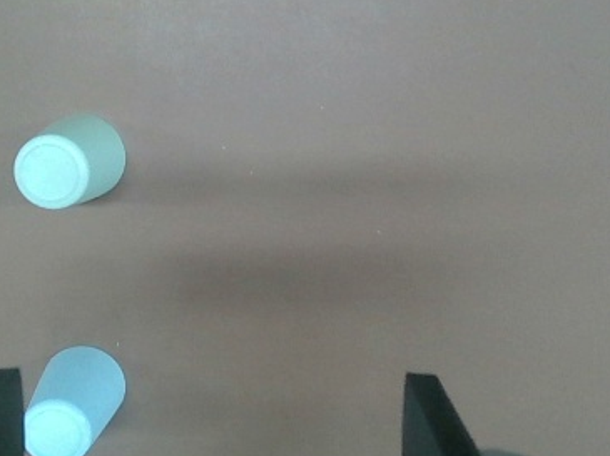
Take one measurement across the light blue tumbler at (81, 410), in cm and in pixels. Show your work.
True span ~ 6.3 cm
Edge pixels: (37, 389), (106, 423)
Span in pixels = sqrt((106 - 37)**2 + (423 - 389)**2) = 77 px
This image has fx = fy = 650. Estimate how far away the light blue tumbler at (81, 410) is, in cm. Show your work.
Depth = focal length * true span / span in pixels = 650 * 6.3 / 77 = 53.2 cm
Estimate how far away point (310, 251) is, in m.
0.570
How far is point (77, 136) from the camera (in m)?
0.490
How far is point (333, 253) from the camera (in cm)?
57.0
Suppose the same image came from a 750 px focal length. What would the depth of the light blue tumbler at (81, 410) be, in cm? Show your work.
Depth = focal length * true span / span in pixels = 750 * 6.3 / 77 = 61.4 cm
